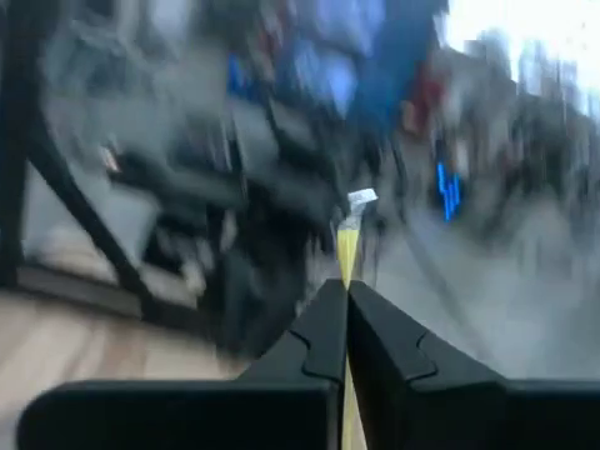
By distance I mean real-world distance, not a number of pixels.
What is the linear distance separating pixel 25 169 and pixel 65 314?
0.20m

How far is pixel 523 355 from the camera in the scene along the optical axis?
103.04 inches

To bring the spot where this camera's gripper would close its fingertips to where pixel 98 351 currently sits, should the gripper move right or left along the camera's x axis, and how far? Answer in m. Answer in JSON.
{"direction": "left", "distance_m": 0.274}

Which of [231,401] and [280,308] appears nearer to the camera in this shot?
[231,401]

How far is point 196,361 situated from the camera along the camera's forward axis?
0.57 metres

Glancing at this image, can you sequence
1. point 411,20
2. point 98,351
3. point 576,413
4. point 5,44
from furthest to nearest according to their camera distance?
point 411,20
point 98,351
point 5,44
point 576,413

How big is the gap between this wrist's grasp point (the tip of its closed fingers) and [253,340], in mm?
547

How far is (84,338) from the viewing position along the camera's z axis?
537 mm

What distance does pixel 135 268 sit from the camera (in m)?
0.60

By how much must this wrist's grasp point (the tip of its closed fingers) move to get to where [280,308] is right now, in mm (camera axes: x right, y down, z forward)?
(-42, 110, 519)

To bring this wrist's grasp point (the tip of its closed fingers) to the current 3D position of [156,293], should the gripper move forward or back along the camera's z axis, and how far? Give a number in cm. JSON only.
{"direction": "forward", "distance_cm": 51.5}

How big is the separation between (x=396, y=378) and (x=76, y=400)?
0.04 meters

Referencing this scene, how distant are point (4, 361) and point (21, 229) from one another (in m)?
0.17

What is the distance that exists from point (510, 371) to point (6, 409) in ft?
8.64

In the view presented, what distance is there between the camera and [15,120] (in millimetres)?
464

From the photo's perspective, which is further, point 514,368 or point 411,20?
point 514,368

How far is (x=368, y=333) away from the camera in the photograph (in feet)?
0.26

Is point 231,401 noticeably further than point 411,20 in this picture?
No

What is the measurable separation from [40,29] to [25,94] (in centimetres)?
7.3

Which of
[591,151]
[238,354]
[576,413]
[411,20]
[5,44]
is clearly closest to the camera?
[576,413]

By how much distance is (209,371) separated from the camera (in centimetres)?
56.3

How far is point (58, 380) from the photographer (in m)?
0.47

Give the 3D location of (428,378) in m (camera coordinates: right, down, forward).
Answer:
(0.019, 0.022, 0.058)

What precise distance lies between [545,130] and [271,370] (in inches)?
194.93

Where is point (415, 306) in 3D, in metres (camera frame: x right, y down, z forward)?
(0.751, 0.533, 2.618)

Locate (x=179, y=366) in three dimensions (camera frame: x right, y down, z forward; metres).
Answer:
(-0.164, 0.194, 0.553)

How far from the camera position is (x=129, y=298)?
2.017 ft
